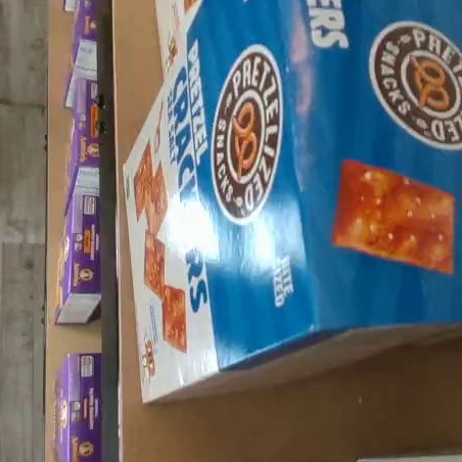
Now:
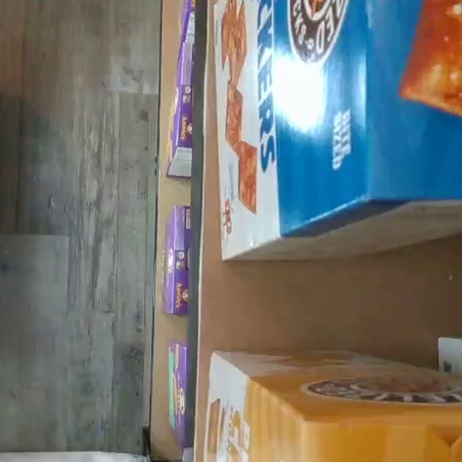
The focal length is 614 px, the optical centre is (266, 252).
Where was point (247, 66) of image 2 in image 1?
[169, 219]
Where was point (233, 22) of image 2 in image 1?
[149, 181]
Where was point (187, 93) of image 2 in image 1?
[78, 241]
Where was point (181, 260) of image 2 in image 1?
[77, 411]
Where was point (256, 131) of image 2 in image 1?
[182, 275]
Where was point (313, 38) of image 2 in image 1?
[241, 197]
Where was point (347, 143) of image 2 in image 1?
[288, 283]
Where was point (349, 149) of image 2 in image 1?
[291, 288]
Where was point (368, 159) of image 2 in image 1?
[312, 297]
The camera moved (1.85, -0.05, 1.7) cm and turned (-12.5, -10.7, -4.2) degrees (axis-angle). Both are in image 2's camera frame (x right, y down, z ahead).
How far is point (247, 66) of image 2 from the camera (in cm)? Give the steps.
Same point in image 1: (169, 219)
Lens distortion: small
With the camera's turn undone = (169, 219) rotated by (12.5, 10.7, 4.2) degrees = (291, 79)
Shift in x = 291 - 247 = 44 px
Pixels from centre = 291 - 266 = 25 px
Depth = (focal length * move right - pixels from centre * move ahead) / shift = (614 * 1.85 - 25 * 1.7) / 44 = (1135.9 - 42.5) / 44 = 1093.4 / 44 = 24.9 cm
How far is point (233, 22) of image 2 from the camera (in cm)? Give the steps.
Same point in image 1: (149, 181)
Lens distortion: small
With the camera's turn undone = (149, 181) rotated by (12.5, 10.7, 4.2) degrees = (273, 37)
Shift in x = 273 - 233 = 40 px
Pixels from centre = 273 - 266 = 7 px
Depth = (focal length * move right - pixels from centre * move ahead) / shift = (614 * 1.85 - 7 * 1.7) / 40 = (1135.9 - 11.9) / 40 = 1124 / 40 = 28.1 cm
